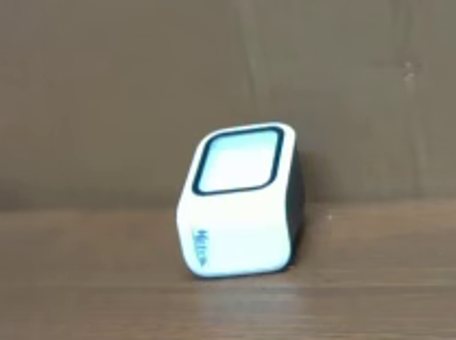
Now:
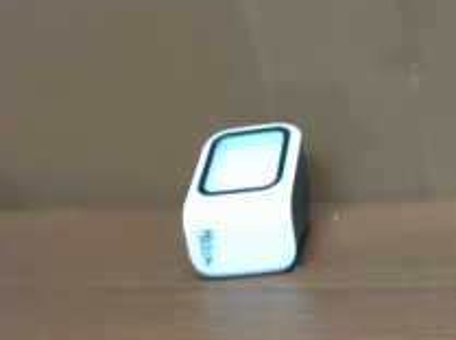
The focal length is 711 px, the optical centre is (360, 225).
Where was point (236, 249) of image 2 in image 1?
[231, 249]
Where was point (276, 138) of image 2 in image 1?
[269, 137]
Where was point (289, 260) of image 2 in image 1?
[283, 260]
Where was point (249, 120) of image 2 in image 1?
[243, 120]
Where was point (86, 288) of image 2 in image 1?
[80, 289]
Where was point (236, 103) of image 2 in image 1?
[229, 104]
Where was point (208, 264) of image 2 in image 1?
[202, 265]
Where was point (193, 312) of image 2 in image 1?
[187, 313]
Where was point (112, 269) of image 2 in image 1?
[106, 269]
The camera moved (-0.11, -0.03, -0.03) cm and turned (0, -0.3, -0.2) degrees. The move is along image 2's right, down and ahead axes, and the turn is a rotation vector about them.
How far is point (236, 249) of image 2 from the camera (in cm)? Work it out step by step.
In image 1: (231, 249)
Lens distortion: small
With the camera's turn undone = (231, 249) rotated by (0, 0.3, 0.2) degrees = (235, 249)
Shift in x = 235 - 236 = -1 px, too small to triangulate
Depth ≈ 56.3 cm
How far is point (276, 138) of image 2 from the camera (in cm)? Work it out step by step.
In image 1: (269, 137)
Lens distortion: small
With the camera's turn undone = (269, 137) rotated by (0, 0.3, 0.2) degrees = (273, 137)
Shift in x = 273 - 276 = -3 px, too small to triangulate
Depth ≈ 60.9 cm
